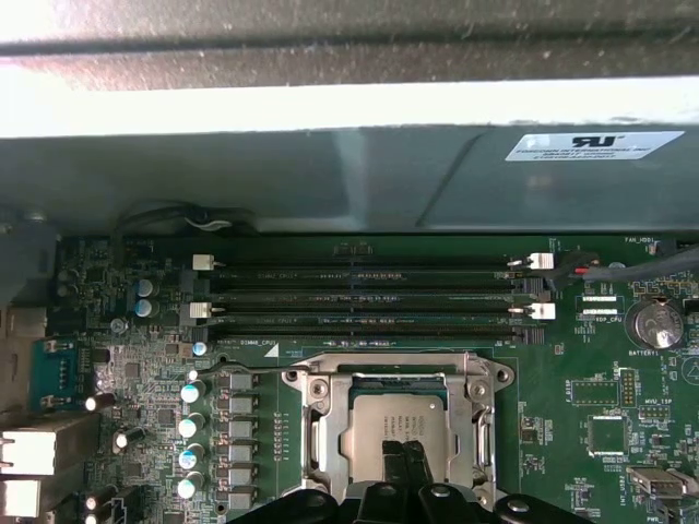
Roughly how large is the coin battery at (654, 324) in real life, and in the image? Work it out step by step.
Real size ≈ 2.2 cm
Edge pixels: (654, 298), (654, 349)
Apparent size = 349 - 298 = 51 px
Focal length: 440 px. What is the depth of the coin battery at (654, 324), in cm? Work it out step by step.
Depth = focal length × real size / apparent size = 440 × 2.2 / 51 = 19.0 cm
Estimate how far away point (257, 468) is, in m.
0.194
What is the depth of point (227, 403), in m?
0.196
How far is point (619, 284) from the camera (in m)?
0.194
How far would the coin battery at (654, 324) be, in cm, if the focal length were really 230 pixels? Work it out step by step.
Depth = focal length × real size / apparent size = 230 × 2.2 / 51 = 9.9 cm
